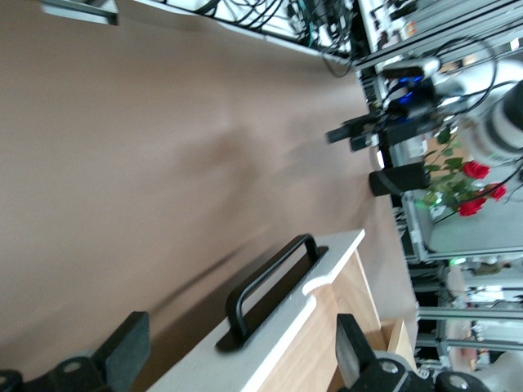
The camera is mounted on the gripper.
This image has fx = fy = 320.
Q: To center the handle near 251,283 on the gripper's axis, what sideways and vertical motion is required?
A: 2 mm to the left and 27 mm down
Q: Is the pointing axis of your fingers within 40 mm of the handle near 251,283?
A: Yes
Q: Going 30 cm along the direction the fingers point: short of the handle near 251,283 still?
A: No
